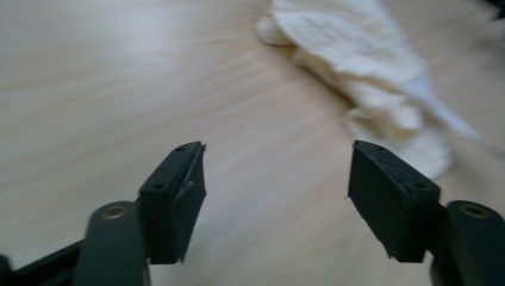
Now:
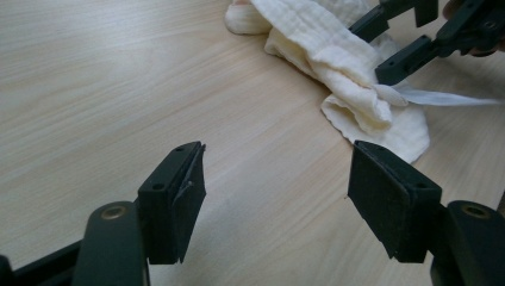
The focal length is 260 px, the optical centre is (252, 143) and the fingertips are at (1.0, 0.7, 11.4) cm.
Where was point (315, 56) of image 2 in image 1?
[337, 68]
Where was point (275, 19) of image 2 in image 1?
[297, 37]
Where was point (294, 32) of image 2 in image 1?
[317, 47]
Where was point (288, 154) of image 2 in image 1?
[309, 162]
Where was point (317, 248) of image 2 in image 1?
[331, 251]
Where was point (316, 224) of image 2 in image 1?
[332, 229]
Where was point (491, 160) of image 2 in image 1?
out of view
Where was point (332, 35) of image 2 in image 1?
[357, 45]
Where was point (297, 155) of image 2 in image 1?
[318, 163]
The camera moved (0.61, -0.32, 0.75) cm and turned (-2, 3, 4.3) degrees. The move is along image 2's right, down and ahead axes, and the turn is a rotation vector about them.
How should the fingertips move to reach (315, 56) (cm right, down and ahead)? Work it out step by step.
In image 1: (337, 68)
Lens distortion: small
Corrected for the turn = (337, 68) rotated by (2, -3, -4.3) degrees = (317, 54)
Shift in x = 317 - 315 = 2 px, too small to triangulate
Depth: about 20.1 cm
Right of the camera = (x - centre x) * depth / focal length = (315 - 252) * 20.1 / 260 = 4.9 cm
Down from the camera = (y - centre y) * depth / focal length = (56 - 143) * 20.1 / 260 = -6.7 cm
Offset = (right, down, depth) - fingertips = (4.9, -6.7, 20.1) - (1.0, 0.7, 11.4) = (3.9, -7.4, 8.7) cm
Would the fingertips close on that exact spot? no
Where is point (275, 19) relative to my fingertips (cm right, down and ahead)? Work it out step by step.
In image 1: (297, 37)
Lens distortion: small
Corrected for the turn = (297, 37) rotated by (2, -3, -4.3) degrees = (275, 24)
Shift in y = 24 - 19 = 5 px, too small to triangulate
Depth: about 20.4 cm
Right of the camera = (x - centre x) * depth / focal length = (275 - 252) * 20.4 / 260 = 1.8 cm
Down from the camera = (y - centre y) * depth / focal length = (19 - 143) * 20.4 / 260 = -9.7 cm
Offset = (right, down, depth) - fingertips = (1.8, -9.7, 20.4) - (1.0, 0.7, 11.4) = (0.8, -10.4, 9.0) cm
Would the fingertips close on that exact spot? no
